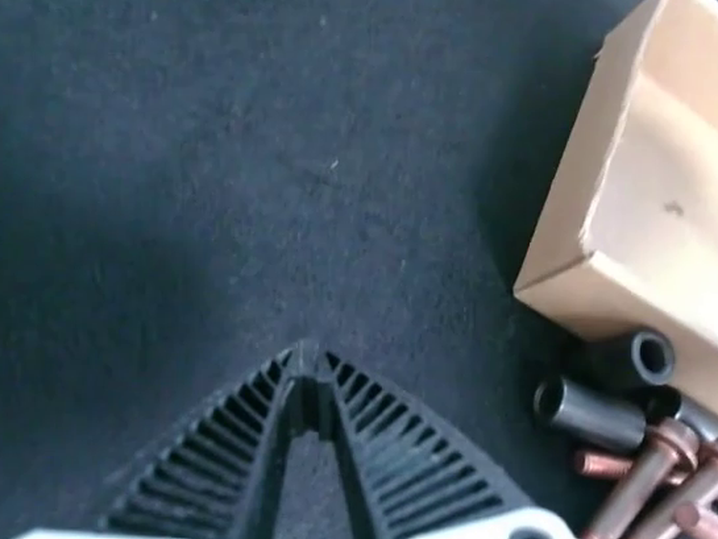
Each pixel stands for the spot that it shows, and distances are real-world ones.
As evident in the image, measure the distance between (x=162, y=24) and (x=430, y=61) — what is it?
0.098 m

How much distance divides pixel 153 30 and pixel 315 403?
5.91 inches

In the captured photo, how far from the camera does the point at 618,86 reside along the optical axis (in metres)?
0.225

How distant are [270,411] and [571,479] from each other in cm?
11.8

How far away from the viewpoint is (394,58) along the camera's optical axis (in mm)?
229

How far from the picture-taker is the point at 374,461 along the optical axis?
9.5 centimetres

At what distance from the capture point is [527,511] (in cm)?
8.1

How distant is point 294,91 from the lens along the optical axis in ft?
0.689

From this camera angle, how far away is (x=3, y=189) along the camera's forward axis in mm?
171

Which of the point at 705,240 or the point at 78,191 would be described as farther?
the point at 705,240

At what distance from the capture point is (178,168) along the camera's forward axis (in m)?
0.186

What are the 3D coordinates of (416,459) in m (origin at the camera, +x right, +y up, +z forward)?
(0.009, -0.031, 0.095)

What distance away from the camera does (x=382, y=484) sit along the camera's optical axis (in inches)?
3.55

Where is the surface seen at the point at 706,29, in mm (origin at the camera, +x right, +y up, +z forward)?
(151, 104, 255)

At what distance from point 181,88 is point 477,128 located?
107 mm

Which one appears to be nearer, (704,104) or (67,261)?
(67,261)

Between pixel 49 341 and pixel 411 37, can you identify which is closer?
pixel 49 341

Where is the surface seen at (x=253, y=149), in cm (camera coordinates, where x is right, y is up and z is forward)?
(-3.4, 3.9, 19.5)

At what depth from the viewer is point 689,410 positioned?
0.619 ft

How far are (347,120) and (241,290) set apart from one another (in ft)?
0.246

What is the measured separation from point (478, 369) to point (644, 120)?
158 millimetres
